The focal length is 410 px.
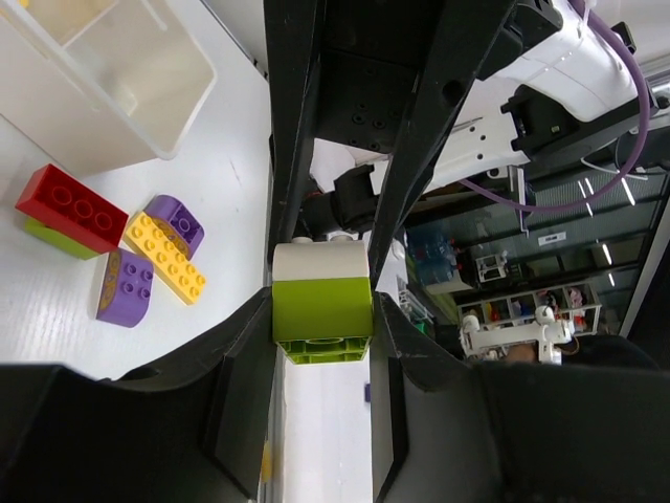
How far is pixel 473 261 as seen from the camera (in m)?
4.838

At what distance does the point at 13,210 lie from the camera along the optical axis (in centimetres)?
28.2

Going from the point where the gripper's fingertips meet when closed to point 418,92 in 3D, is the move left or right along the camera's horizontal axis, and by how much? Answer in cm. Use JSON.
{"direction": "right", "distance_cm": 3.5}

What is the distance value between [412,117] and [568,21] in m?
0.226

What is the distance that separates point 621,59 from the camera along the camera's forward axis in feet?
1.142

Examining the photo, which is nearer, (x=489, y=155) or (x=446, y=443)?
(x=446, y=443)

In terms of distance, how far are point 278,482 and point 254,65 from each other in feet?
2.073

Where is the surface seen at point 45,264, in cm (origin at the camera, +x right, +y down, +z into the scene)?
(-20.8, 0.7, 29.2)

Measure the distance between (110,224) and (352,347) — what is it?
24.3 centimetres

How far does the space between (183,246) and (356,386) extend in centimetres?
41.9

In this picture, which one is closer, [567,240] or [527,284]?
[567,240]

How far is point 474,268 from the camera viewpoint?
15.861 ft

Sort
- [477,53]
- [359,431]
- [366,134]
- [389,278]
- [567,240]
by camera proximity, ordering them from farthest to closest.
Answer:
[567,240] → [389,278] → [359,431] → [366,134] → [477,53]

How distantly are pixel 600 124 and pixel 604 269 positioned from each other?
17.429 feet

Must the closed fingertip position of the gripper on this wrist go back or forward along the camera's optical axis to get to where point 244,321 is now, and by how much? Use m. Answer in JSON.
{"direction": "back", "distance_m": 0.039}

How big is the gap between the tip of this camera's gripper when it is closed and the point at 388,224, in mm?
39

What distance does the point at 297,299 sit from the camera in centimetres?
13.1

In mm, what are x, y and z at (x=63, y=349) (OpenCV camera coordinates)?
(-193, 67, 288)

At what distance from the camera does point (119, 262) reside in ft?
1.082

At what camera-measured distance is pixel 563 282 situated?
4.926 metres

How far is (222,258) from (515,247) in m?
4.811

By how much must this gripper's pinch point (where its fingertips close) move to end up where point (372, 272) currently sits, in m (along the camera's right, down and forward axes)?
(0.020, -0.010, 0.011)

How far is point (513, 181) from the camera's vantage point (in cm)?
81.7

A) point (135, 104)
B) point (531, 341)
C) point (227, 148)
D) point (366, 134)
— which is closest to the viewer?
point (366, 134)

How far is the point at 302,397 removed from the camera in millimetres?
535

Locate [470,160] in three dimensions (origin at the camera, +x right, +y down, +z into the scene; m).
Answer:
(0.164, -0.114, 0.497)

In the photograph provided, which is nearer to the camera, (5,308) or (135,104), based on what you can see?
(5,308)
